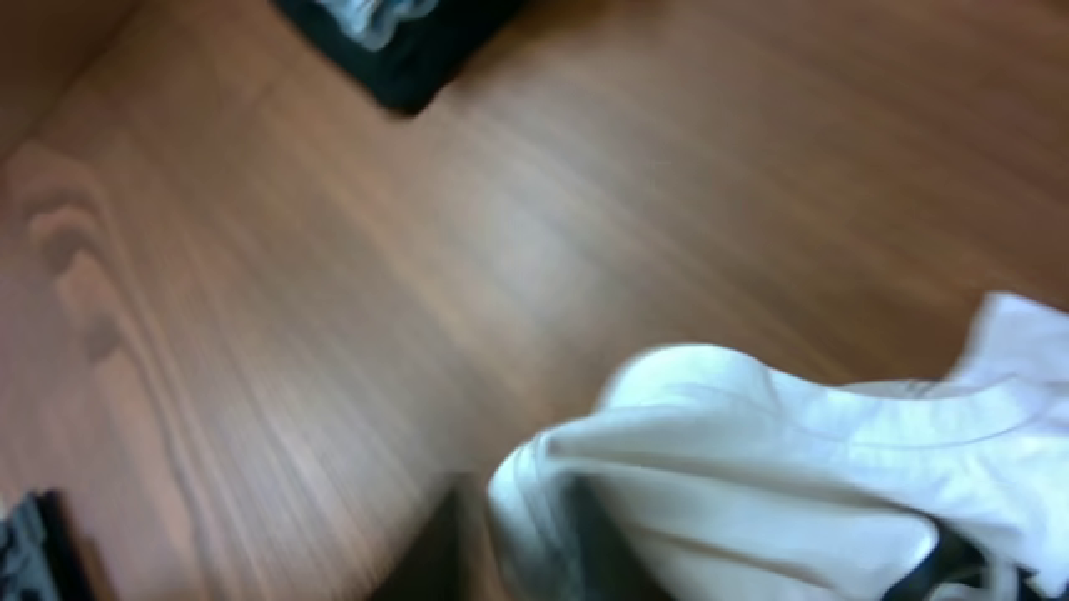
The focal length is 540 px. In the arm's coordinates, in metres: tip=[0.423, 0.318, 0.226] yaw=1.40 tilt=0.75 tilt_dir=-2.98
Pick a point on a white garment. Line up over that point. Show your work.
White garment: at (777, 476)
Going straight down, the gripper lands at: (647, 465)
Offset right in the picture ~ 0.064 m
Offset up in the picture ~ -0.003 m
Picture right, in the arm's axes = (cos(yaw), sin(yaw)) = (cos(1.40), sin(1.40)) = (0.170, 0.985)
Picture up, in the arm's axes = (-sin(yaw), cos(yaw)) = (-0.985, 0.170)
Move = offset right * picture right + offset up * picture up = 0.064 * (0.170, 0.985) + (-0.003) * (-0.985, 0.170) = (0.014, 0.063) m
New position = tip + move = (0.423, 0.318) + (0.014, 0.063) = (0.437, 0.381) m
Distance to move = sqrt(0.014**2 + 0.063**2) = 0.065 m
Already lined up (within 0.02 m)? 0.065 >= 0.02, so no
